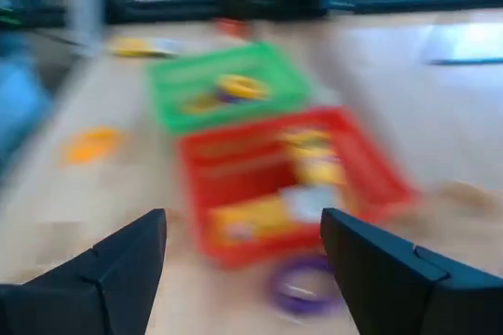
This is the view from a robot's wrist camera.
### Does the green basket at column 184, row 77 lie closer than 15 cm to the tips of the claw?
no

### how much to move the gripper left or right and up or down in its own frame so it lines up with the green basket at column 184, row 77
5.4 cm to the left, then 2.9 cm up

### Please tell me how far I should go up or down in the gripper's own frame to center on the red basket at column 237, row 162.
4.0 cm down

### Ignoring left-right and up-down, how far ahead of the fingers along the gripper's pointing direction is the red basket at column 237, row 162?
17.2 cm

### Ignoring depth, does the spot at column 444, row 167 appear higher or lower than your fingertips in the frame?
higher

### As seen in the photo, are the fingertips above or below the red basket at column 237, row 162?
below

